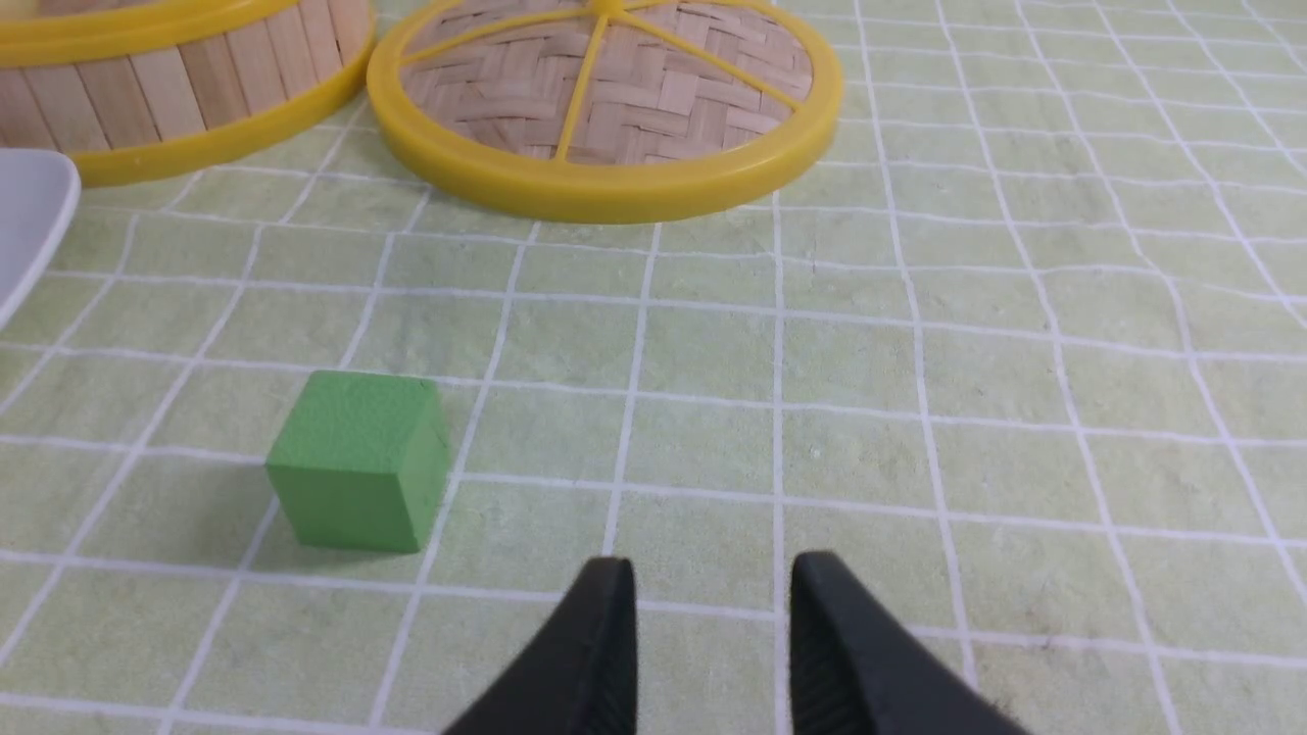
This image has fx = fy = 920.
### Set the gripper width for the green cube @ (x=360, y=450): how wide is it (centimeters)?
5.1

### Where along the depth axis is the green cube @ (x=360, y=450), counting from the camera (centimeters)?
24.3

